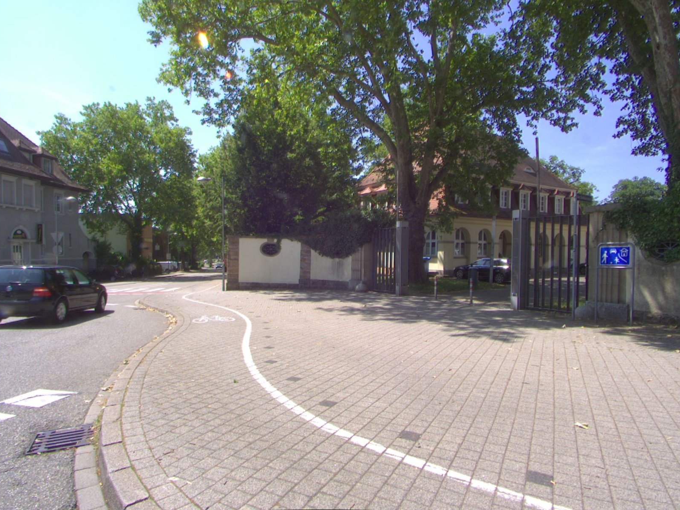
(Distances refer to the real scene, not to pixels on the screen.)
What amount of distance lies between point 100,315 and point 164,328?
340 centimetres

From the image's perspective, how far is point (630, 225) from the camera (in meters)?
10.6

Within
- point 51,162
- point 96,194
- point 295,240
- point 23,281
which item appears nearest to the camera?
point 23,281

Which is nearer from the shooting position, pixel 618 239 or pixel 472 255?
pixel 618 239

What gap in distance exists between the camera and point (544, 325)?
10113 millimetres

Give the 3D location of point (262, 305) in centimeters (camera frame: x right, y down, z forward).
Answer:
(-258, 163, 1384)

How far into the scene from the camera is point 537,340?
26.4ft

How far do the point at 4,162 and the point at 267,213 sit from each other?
2150 cm

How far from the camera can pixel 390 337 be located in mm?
8155

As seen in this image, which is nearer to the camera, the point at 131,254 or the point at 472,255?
the point at 472,255

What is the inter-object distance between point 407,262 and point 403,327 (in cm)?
843

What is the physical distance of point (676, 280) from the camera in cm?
977

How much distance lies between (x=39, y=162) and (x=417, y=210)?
35.5m

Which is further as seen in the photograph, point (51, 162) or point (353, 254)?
point (51, 162)

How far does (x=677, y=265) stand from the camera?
979 cm

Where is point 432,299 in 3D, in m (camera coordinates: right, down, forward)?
(3.59, 1.68, 16.53)

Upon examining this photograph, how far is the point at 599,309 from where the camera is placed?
10.6 metres

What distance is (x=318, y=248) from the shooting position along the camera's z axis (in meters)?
21.2

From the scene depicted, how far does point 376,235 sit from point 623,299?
10.1 metres

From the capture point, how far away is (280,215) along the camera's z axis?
23083 mm

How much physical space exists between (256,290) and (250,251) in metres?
2.04

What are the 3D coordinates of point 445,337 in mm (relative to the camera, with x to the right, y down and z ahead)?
(2055, 1559, 8236)

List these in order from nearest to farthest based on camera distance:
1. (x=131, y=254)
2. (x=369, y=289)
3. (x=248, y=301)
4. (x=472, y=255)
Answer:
(x=248, y=301), (x=369, y=289), (x=472, y=255), (x=131, y=254)
